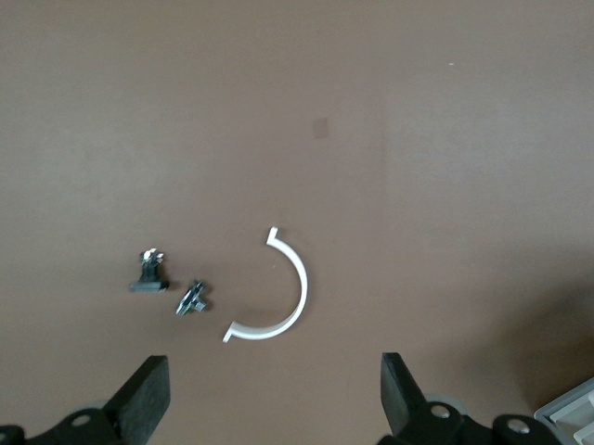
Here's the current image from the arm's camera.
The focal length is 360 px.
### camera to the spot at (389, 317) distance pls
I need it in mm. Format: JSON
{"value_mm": 564}

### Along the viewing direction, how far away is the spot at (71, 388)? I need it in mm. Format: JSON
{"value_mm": 589}

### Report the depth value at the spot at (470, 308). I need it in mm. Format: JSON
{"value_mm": 560}

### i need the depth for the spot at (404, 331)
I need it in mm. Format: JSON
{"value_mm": 566}

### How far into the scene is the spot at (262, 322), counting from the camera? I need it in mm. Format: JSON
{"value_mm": 570}

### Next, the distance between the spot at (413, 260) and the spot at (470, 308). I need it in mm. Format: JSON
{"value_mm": 119}

